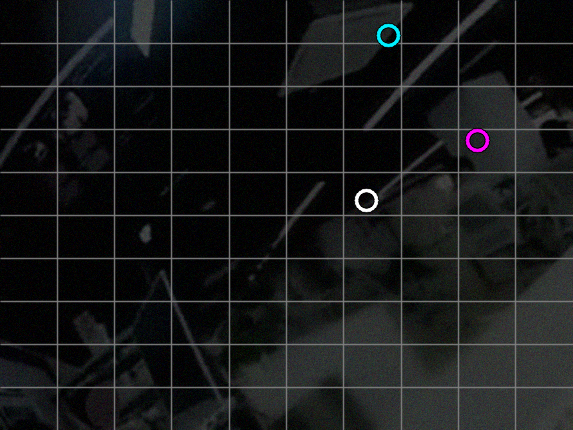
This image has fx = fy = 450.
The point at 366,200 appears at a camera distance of 4.91 meters.
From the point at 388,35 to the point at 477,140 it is 1.44 meters.
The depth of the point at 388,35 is 3.74 meters.
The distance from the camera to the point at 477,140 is 4.24 meters.
